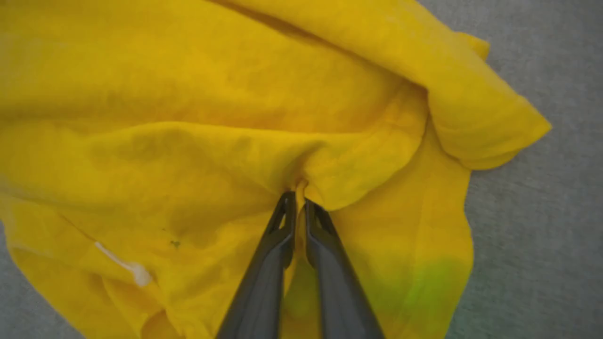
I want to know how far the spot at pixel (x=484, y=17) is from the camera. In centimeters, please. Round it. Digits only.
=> 12
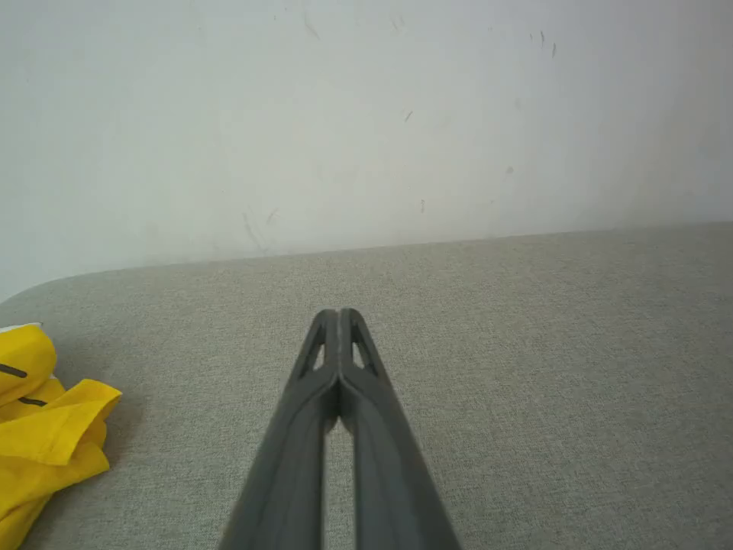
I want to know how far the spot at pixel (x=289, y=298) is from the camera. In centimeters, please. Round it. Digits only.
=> 36
